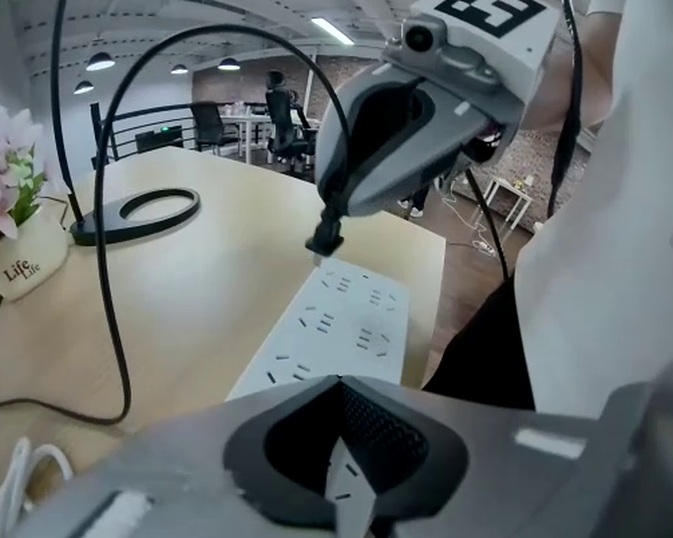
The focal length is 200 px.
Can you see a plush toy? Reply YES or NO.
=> NO.
From the camera, how far is the strip?
=> 13.7 centimeters.
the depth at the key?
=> Not in view.
Is the surface at (351, 226) less than 60 centimeters from the camera? Reply YES or NO.
=> YES.
